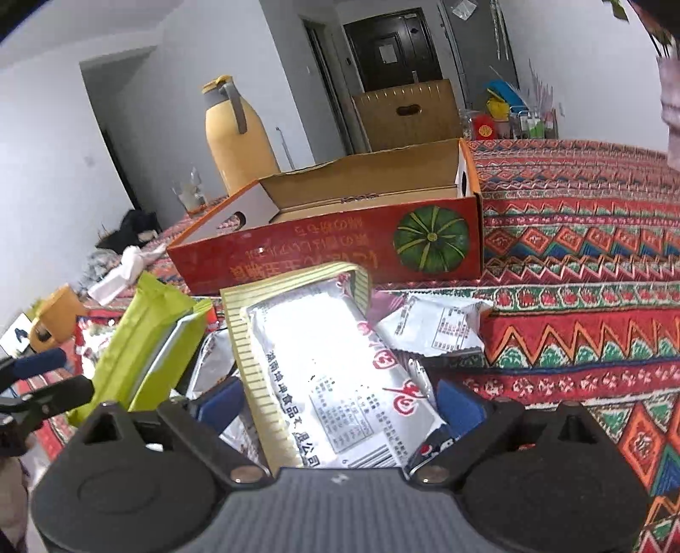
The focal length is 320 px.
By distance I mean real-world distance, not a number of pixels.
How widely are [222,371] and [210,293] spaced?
0.173 metres

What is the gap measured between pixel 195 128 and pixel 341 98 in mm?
1785

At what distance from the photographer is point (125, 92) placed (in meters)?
2.522

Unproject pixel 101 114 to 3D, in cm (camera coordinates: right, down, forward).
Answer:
(-329.8, -265.1, 277.0)

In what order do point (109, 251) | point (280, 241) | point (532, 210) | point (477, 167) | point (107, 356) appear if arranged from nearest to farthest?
point (107, 356) → point (280, 241) → point (532, 210) → point (477, 167) → point (109, 251)

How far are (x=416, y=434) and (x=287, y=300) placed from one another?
100 mm

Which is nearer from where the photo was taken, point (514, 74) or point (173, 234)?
point (173, 234)

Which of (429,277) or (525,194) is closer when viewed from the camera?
(429,277)

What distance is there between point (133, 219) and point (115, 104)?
2.275m

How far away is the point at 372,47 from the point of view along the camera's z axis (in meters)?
3.469

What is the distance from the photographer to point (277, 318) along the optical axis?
167 mm

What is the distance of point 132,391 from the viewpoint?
0.196m

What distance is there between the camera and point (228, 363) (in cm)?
20.4

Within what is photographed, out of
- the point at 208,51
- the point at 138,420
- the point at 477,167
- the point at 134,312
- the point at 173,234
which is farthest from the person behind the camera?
the point at 208,51

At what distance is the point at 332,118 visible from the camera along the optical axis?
3091 millimetres

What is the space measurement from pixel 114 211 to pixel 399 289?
2947 mm

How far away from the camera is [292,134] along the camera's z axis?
2615 millimetres

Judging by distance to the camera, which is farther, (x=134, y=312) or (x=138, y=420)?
(x=134, y=312)

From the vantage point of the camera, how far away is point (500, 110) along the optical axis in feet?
6.382

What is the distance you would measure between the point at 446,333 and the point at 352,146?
13.079 feet

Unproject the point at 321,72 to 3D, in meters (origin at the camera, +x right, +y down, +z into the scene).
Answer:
(-0.230, -2.627, 2.815)

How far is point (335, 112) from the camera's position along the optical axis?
10.326 ft

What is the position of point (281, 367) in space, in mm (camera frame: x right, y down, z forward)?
(-29, 29, 149)
